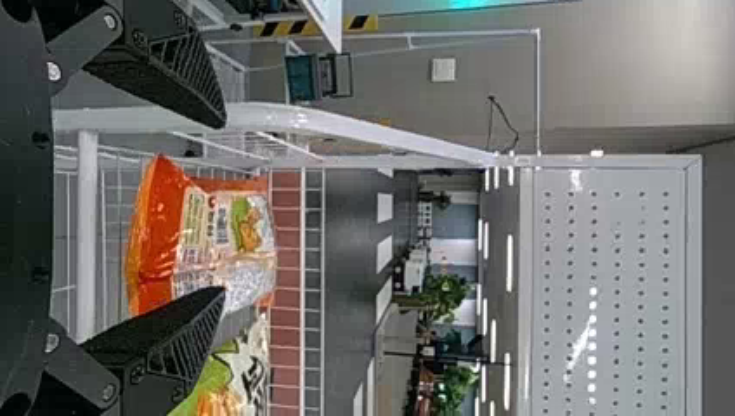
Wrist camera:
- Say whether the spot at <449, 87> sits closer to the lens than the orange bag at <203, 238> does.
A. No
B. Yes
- A
